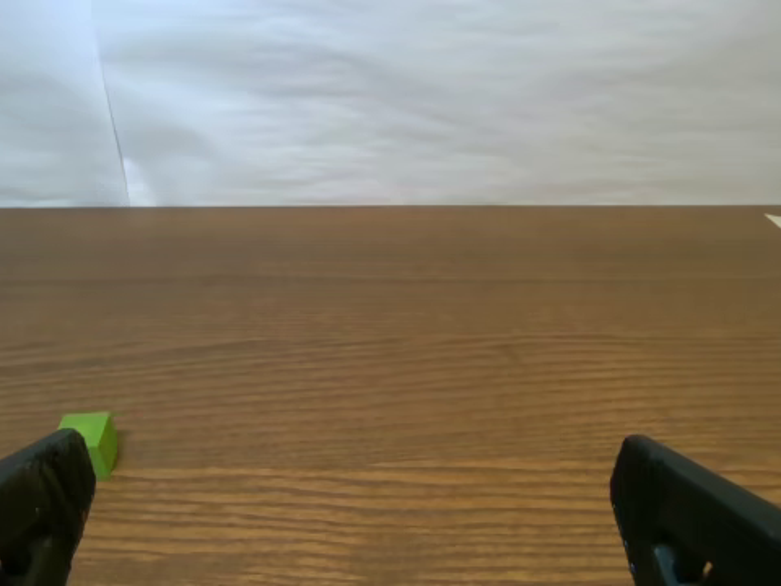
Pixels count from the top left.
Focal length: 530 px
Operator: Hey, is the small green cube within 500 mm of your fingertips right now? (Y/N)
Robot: Y
